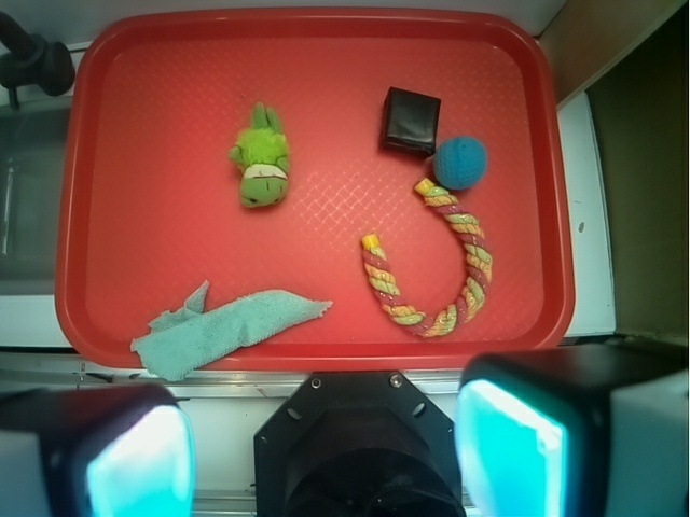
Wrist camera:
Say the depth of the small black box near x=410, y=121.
Close to 27.9 cm.
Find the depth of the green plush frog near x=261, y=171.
Roughly 26.8 cm.
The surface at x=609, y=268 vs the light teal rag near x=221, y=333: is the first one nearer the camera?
no
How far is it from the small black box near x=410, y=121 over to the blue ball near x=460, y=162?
I get 5.2 cm.
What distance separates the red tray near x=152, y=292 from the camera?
28.5 cm or so.
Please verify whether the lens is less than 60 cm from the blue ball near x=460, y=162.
yes
